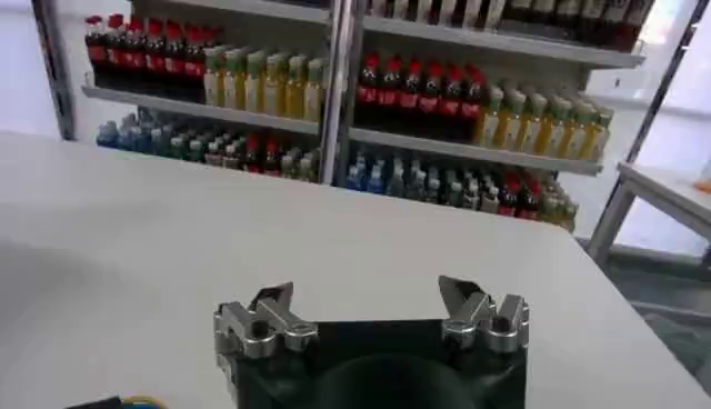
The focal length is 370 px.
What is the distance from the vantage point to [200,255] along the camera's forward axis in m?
0.410

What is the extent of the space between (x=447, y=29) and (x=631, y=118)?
3.320 ft

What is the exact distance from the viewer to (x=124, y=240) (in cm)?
41.4

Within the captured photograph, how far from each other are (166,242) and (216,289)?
0.108 meters

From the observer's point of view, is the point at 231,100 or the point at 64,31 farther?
the point at 64,31

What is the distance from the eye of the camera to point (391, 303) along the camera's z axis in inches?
15.03

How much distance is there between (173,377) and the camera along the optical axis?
27.0 cm

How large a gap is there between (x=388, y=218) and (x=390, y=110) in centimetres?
81.7

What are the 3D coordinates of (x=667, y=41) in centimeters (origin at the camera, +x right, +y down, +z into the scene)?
(121.8, -67.3, 144.6)

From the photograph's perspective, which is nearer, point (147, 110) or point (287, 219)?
point (287, 219)

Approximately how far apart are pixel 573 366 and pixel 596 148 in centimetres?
116.6

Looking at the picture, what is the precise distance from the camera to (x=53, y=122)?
2.031 meters

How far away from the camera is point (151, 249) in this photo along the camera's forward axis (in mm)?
406

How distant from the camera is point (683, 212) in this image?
0.908 metres

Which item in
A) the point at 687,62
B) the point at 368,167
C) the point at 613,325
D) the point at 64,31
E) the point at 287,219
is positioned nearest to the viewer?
the point at 613,325

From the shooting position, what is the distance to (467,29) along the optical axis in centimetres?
116.7

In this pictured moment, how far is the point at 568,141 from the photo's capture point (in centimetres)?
125.6

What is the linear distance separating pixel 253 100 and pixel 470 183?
84.3cm

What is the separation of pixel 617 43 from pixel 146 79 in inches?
63.37

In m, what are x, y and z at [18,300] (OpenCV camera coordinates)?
(-0.293, 0.076, 0.313)

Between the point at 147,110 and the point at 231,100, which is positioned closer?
the point at 231,100

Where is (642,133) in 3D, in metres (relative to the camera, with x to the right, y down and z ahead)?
(0.877, -0.241, 1.130)

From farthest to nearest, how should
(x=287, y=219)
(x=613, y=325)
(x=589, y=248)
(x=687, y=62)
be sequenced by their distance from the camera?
(x=687, y=62), (x=589, y=248), (x=287, y=219), (x=613, y=325)
